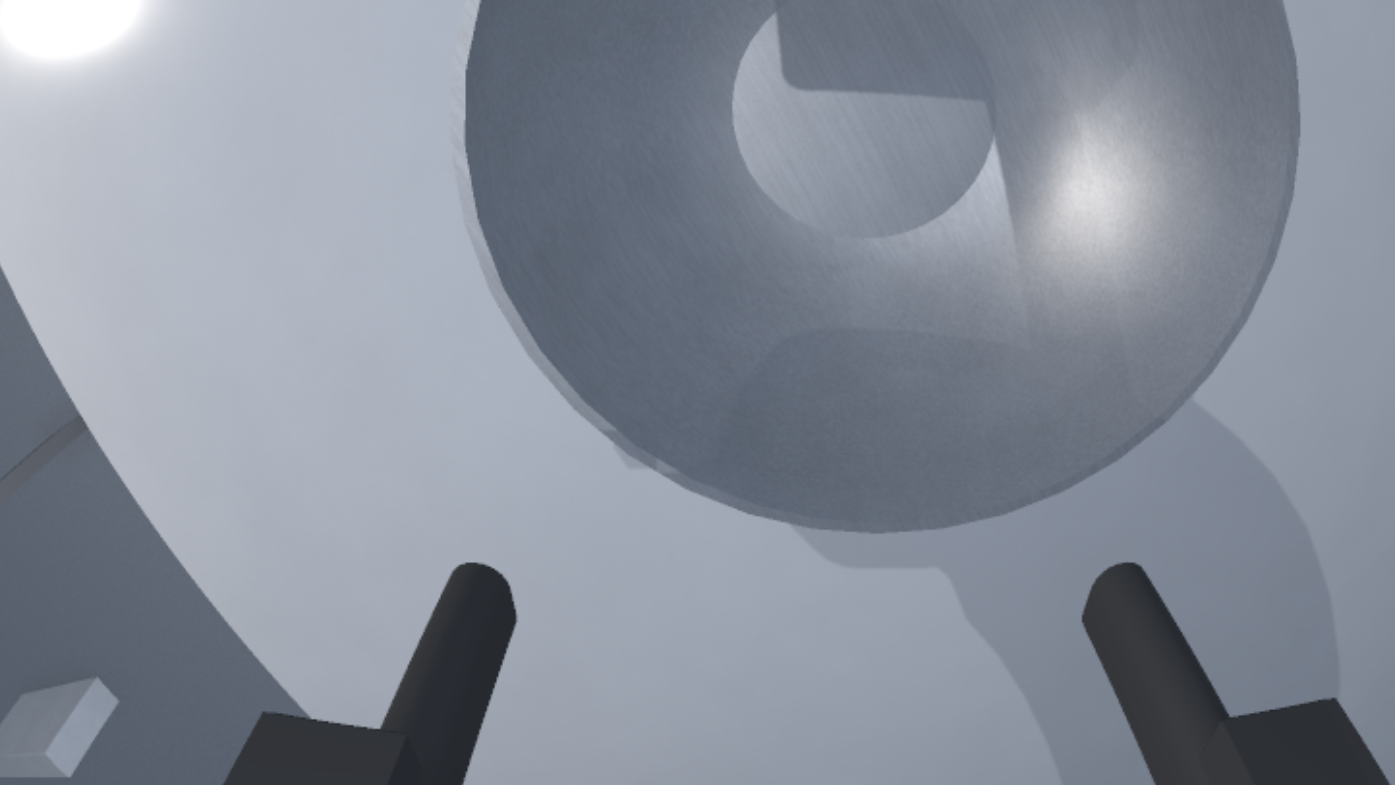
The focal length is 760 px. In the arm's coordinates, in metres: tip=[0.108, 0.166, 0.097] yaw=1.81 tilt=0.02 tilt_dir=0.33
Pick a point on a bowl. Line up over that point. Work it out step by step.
Bowl: at (876, 221)
Where the gripper would land: (783, 352)
Gap right in the picture ≈ 0.025 m
Gap up in the picture ≈ 0.032 m
Picture right, in the arm's axes = (cos(yaw), sin(yaw)) = (cos(1.81), sin(1.81)) = (-0.237, 0.972)
Picture up, in the arm's axes = (-sin(yaw), cos(yaw)) = (-0.972, -0.237)
Move = gap right · picture right + gap up · picture up = 0.025 · (-0.237, 0.972) + 0.032 · (-0.972, -0.237) = (-0.037, 0.017) m
Target = tip + move = (0.108, 0.166) + (-0.037, 0.017) = (0.071, 0.183) m
Length of the move = √((-0.037)² + 0.017²) = 0.041 m
Lined up already (within 0.02 m)? 0.041 ≥ 0.02, so no
